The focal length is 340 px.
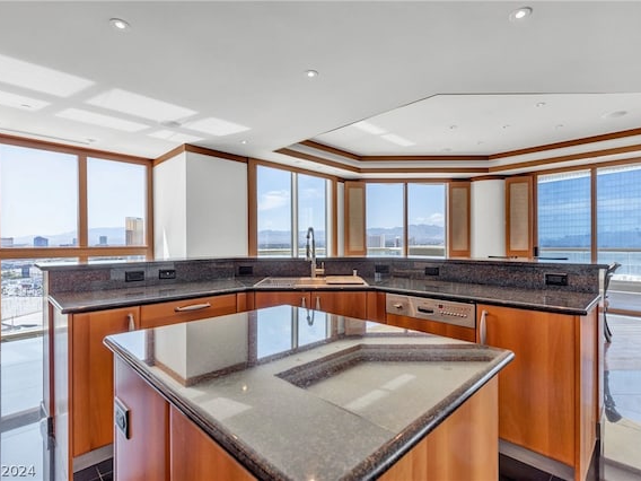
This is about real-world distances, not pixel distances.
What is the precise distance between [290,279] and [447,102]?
2480 millimetres

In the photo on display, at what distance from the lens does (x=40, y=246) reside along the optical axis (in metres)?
4.56

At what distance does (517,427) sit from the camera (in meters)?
1.87

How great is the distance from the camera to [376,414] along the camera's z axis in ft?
2.22

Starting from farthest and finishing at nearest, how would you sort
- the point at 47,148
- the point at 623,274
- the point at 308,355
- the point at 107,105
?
1. the point at 623,274
2. the point at 47,148
3. the point at 107,105
4. the point at 308,355

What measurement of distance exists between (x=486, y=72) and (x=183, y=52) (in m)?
2.05

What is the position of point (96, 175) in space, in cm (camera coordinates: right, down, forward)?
(-321, -93, 500)

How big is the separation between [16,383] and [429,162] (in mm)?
6088

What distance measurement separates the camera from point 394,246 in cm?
705

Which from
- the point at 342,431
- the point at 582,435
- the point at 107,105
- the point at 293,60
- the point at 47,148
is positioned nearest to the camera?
the point at 342,431

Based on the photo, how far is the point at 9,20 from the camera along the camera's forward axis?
1.92m

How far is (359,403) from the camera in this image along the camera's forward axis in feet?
2.38

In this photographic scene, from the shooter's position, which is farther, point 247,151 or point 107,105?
point 247,151

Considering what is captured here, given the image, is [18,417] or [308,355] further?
[18,417]

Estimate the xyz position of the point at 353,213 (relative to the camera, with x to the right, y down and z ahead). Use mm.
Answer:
(666, -527, 6833)

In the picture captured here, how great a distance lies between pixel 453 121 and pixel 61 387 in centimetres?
451

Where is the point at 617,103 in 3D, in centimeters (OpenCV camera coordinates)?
(316, -146, 360)

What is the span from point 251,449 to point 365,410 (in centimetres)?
24

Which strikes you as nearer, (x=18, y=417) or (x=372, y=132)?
(x=18, y=417)

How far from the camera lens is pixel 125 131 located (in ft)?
13.0

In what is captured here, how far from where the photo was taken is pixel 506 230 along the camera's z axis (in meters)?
6.51

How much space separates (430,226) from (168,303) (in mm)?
5800

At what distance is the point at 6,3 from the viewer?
1786 millimetres
